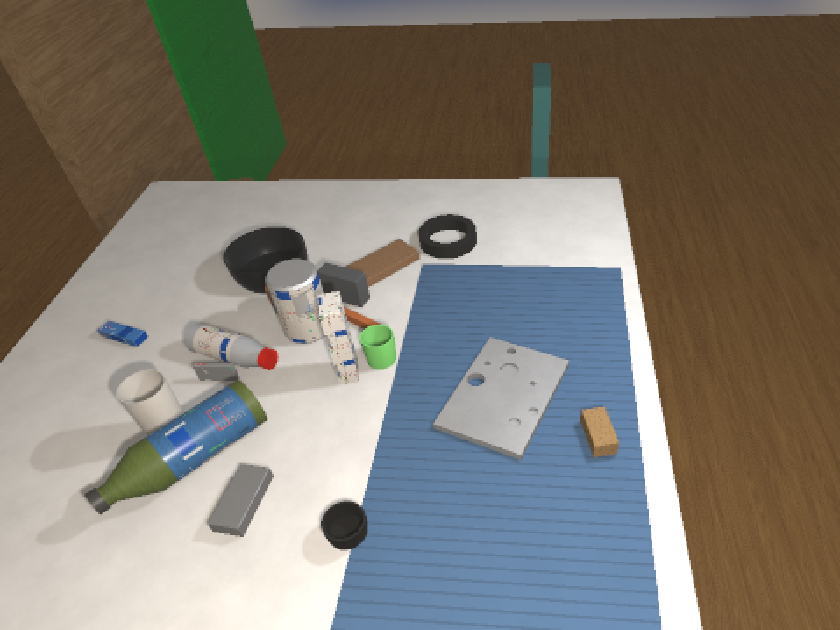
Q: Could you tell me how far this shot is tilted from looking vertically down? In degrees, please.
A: 49
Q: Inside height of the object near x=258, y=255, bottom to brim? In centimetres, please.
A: 4.5
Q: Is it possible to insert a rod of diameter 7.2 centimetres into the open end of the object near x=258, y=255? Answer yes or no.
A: Yes
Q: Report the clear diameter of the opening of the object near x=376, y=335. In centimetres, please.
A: 4.4
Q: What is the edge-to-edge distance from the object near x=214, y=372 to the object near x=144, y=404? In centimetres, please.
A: 6.3
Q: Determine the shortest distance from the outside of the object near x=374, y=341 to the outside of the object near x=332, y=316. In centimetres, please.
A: 1.1
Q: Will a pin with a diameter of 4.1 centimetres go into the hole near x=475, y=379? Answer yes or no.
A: No
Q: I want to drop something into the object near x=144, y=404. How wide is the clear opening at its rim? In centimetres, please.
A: 5.5
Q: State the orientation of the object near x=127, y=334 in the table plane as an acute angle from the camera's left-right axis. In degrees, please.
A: 26
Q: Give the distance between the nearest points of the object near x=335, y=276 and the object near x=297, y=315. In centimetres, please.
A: 3.7
